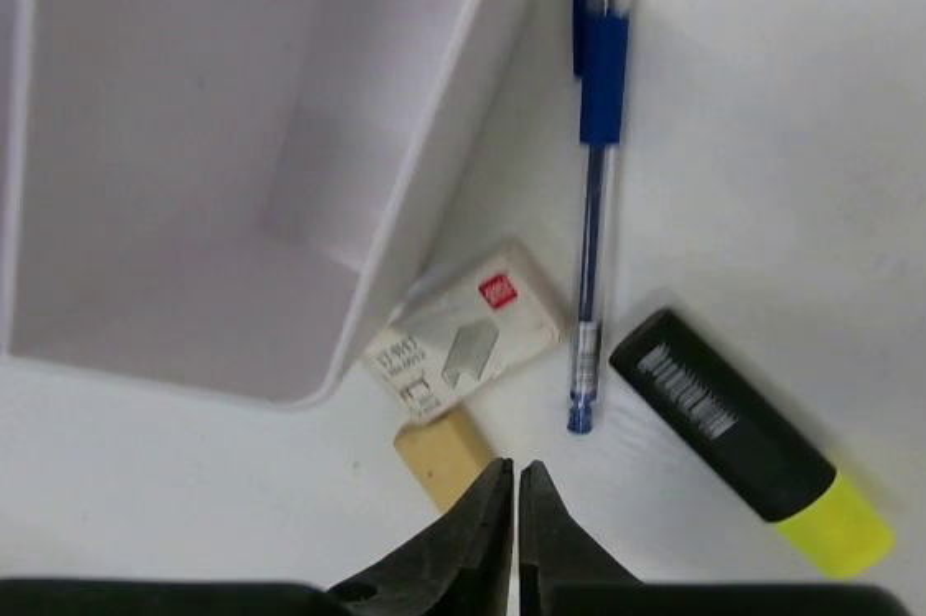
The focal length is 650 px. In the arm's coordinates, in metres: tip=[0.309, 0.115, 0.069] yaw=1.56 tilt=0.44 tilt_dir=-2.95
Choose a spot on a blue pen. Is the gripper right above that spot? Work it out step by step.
Blue pen: pixel (593, 247)
Where the gripper would land: (541, 375)
Error right in the image: about 0.016 m
Error up in the image: about 0.041 m
Image right, in the arm's axes = (cos(yaw), sin(yaw)) = (cos(1.56), sin(1.56)) = (0.011, 1.000)
Image up, in the arm's axes = (-sin(yaw), cos(yaw)) = (-1.000, 0.011)
Move = error right * image right + error up * image up = 0.016 * (0.011, 1.000) + 0.041 * (-1.000, 0.011) = (-0.041, 0.016) m
New position = tip + move = (0.309, 0.115) + (-0.041, 0.016) = (0.268, 0.131) m
Length of the move = sqrt((-0.041)^2 + 0.016^2) = 0.044 m
Lined up (within 0.02 m)? 0.044 >= 0.02, so no
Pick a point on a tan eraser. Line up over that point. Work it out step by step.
Tan eraser: pixel (442, 457)
Where the gripper would land: (541, 375)
Error right in the image: about -0.030 m
Error up in the image: about -0.024 m
Image right, in the arm's axes = (cos(yaw), sin(yaw)) = (cos(1.56), sin(1.56)) = (0.011, 1.000)
Image up, in the arm's axes = (-sin(yaw), cos(yaw)) = (-1.000, 0.011)
Move = error right * image right + error up * image up = -0.030 * (0.011, 1.000) + (-0.024) * (-1.000, 0.011) = (0.024, -0.030) m
New position = tip + move = (0.309, 0.115) + (0.024, -0.030) = (0.333, 0.085) m
Length of the move = sqrt(0.024^2 + (-0.030)^2) = 0.038 m
Already lined up (within 0.02 m)? 0.038 >= 0.02, so no
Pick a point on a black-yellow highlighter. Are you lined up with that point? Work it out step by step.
Black-yellow highlighter: pixel (742, 437)
Where the gripper would land: (541, 375)
Error right in the image: about 0.060 m
Error up in the image: about -0.011 m
Image right, in the arm's axes = (cos(yaw), sin(yaw)) = (cos(1.56), sin(1.56)) = (0.011, 1.000)
Image up, in the arm's axes = (-sin(yaw), cos(yaw)) = (-1.000, 0.011)
Move = error right * image right + error up * image up = 0.060 * (0.011, 1.000) + (-0.011) * (-1.000, 0.011) = (0.012, 0.060) m
New position = tip + move = (0.309, 0.115) + (0.012, 0.060) = (0.321, 0.175) m
Length of the move = sqrt(0.012^2 + 0.060^2) = 0.061 m
Lined up (within 0.02 m)? 0.061 >= 0.02, so no
